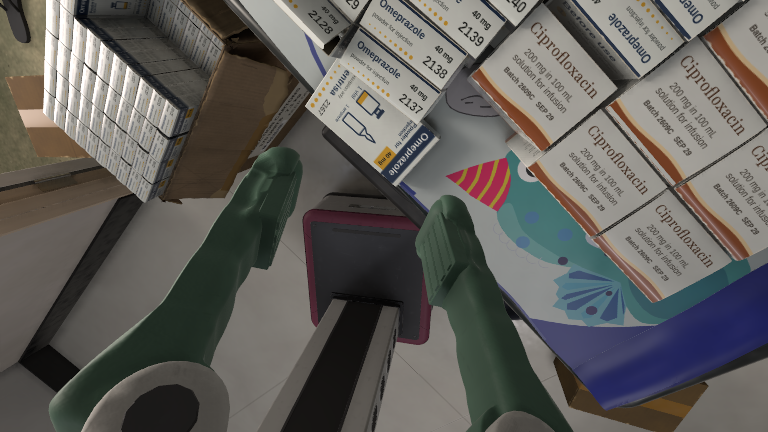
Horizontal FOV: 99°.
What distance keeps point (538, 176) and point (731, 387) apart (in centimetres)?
152.2

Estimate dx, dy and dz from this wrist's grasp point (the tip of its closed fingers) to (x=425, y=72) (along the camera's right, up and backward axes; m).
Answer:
(0.034, 0.084, -0.067)

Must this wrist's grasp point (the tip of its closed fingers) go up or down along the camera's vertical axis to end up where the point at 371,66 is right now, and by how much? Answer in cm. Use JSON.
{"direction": "up", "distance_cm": 9.0}

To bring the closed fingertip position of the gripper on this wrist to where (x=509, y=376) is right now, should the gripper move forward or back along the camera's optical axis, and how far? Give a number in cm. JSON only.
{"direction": "back", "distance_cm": 5.8}

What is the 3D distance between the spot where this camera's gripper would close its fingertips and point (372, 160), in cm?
19.8

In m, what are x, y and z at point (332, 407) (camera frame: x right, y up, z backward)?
(-0.103, -0.382, -0.655)

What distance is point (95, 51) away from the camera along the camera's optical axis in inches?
20.65

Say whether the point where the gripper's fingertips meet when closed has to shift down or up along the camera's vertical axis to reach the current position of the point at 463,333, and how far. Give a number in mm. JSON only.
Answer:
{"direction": "down", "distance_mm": 39}

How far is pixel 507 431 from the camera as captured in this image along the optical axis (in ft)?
0.206

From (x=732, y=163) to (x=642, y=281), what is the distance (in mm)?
87

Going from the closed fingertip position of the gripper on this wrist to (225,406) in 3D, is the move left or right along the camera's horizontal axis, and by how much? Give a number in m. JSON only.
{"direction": "left", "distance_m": 0.016}

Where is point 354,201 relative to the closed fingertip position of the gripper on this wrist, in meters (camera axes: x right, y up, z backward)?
(-0.082, 0.040, -0.868)

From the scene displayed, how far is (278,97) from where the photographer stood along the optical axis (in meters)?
0.609

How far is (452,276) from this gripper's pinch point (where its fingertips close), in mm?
48

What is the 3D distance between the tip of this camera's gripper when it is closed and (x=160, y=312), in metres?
0.084

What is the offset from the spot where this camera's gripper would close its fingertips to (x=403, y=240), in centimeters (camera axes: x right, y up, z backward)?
(6.1, -7.1, -75.6)

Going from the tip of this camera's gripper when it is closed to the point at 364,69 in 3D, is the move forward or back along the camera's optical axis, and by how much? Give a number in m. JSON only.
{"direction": "forward", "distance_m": 0.072}

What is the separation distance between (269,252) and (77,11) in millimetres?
680

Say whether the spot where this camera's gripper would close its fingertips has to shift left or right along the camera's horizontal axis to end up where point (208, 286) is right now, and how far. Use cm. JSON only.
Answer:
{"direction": "left", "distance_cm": 2.9}

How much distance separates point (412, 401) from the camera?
1.434m
